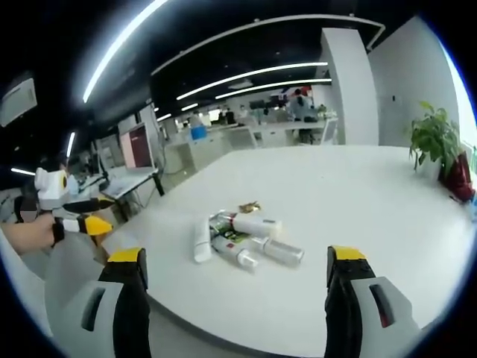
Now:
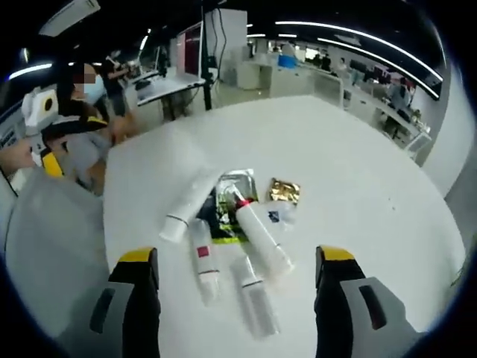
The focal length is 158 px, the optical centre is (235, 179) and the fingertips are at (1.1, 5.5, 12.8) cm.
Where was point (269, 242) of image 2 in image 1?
[262, 226]
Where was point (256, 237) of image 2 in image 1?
[254, 229]
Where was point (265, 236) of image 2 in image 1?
[258, 225]
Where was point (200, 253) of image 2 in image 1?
[230, 246]
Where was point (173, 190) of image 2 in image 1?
[182, 239]
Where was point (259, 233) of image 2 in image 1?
[254, 225]
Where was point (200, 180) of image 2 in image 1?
[198, 224]
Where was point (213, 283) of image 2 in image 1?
[248, 255]
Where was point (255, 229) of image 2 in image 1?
[249, 225]
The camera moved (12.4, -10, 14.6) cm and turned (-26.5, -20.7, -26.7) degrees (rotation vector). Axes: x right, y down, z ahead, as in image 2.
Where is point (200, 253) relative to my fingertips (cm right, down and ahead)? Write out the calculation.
In image 1: (230, 246)
Lens distortion: small
Without the rotation = (230, 246) rotated by (26.5, 20.7, 26.7) degrees = (274, 176)
Parallax in y = 176 − 253 = -77 px
Pixels from centre = 176 − 179 = -3 px
Depth = (focal length × move down − pixels from centre × move ahead) ÷ parallax = (158 × (-10) − (-3) × 14.6) ÷ (-77) = (-1580 − (-43.8)) ÷ (-77) = -1536.2 ÷ (-77) = 20.0 cm
Right of the camera ≈ -4.9 cm
Down from the camera ≈ 10.2 cm
Offset = (right, down, depth) − fingertips = (-4.9, 10.2, 20.0) − (1.1, 5.5, 12.8) = (-6.0, 4.7, 7.2) cm
Between the fingers? no
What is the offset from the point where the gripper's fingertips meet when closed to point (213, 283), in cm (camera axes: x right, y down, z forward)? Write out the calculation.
In image 1: (248, 255)
Lens distortion: too large to triangulate
Depth ≈ 17.3 cm
Right of the camera ≈ -2.9 cm
Down from the camera ≈ 13.5 cm
Offset = (right, down, depth) − fingertips = (-2.9, 13.5, 17.3) − (1.1, 5.5, 12.8) = (-4.0, 8.0, 4.5) cm
Between the fingers? no
